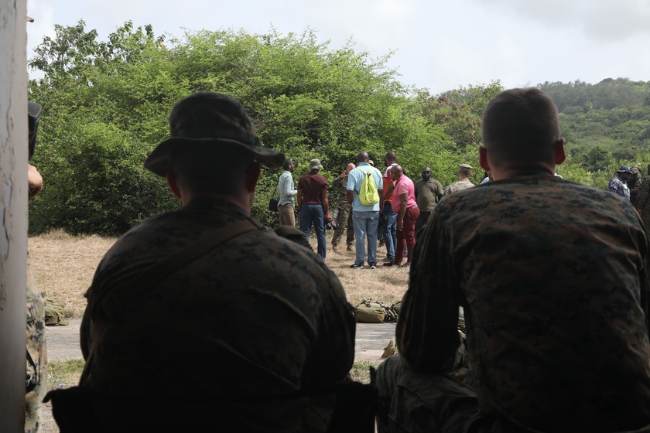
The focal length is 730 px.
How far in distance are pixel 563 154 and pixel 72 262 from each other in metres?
12.4

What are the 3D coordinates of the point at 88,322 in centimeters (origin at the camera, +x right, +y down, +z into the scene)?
(-66, 30, 204)

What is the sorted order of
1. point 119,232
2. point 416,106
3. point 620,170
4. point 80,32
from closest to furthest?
point 620,170 < point 119,232 < point 416,106 < point 80,32

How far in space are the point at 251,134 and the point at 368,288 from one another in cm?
862

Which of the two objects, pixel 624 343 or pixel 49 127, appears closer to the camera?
pixel 624 343

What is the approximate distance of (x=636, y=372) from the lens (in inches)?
82.0

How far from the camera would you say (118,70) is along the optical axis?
25652 mm

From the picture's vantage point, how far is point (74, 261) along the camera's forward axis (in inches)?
542

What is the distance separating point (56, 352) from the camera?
20.8ft

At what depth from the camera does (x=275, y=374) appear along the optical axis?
176 centimetres

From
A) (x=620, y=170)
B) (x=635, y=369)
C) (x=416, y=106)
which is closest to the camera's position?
(x=635, y=369)

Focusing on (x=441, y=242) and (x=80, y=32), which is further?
(x=80, y=32)

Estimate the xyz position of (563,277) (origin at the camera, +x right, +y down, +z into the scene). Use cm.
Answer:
(69, 18, 214)

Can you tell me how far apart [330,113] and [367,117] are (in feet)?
3.94

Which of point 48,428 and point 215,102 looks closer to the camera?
point 215,102

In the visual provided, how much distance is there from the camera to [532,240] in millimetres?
2205

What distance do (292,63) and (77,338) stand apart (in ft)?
56.7

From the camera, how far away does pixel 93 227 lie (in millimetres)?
20895

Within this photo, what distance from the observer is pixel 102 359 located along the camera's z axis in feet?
5.93

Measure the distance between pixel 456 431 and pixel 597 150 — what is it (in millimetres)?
52389

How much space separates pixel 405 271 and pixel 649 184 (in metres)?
6.29

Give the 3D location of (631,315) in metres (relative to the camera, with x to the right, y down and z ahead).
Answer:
(0.88, 0.28, 2.14)

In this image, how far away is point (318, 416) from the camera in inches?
73.9
